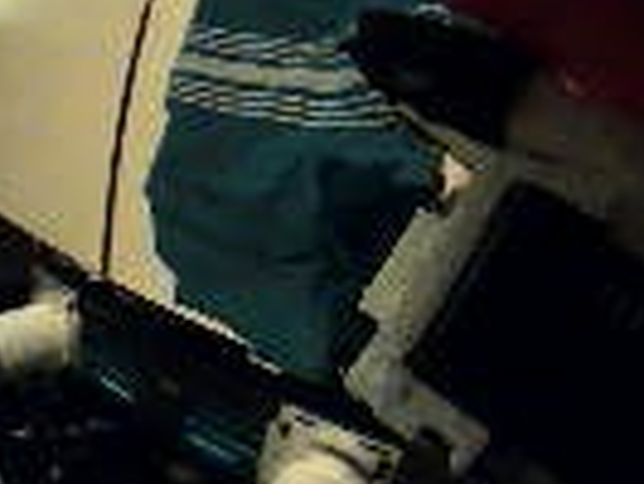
The camera depth at point (26, 196) is 42.1 cm.
Relative to the camera, point (176, 113) sits at a depth of 27.4 cm.
Of point (389, 215) and point (26, 65), the more remote from the camera is point (26, 65).
The camera depth at point (370, 447) is 33.5 cm.
From the lens, point (36, 350) is about 43.0 cm away.
